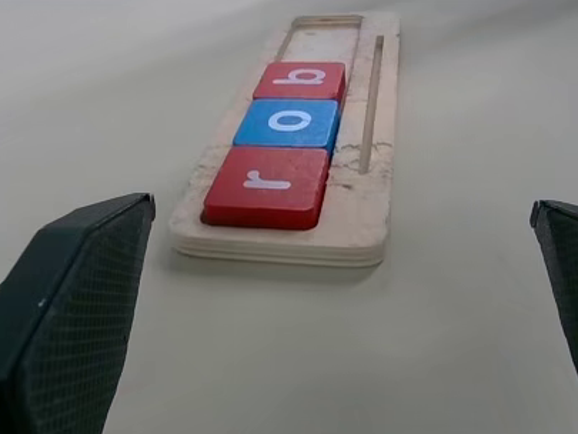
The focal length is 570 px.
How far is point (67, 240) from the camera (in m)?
0.073
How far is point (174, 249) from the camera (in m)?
0.155
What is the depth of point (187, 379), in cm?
11.0
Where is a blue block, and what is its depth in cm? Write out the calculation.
Pixel: (273, 122)
Endpoints: (245, 119), (337, 127)
Size in pixels = sqrt((337 - 245)^2 + (127 - 119)^2) = 92 px
Real size ≈ 2.9 cm
Distance = focal length * real size / size in pixels = 570 * 2.9 / 92 = 18.0 cm
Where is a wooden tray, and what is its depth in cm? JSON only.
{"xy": [350, 234], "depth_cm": 14.2}
